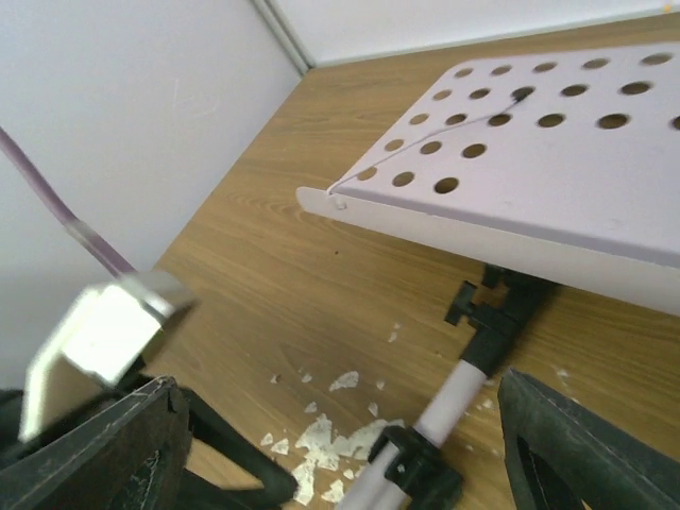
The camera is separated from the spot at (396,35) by 614mm.
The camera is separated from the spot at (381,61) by 617mm.
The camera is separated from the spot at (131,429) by 72mm.
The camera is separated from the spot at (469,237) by 237mm.
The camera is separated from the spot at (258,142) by 678mm.
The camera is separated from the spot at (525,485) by 83mm.
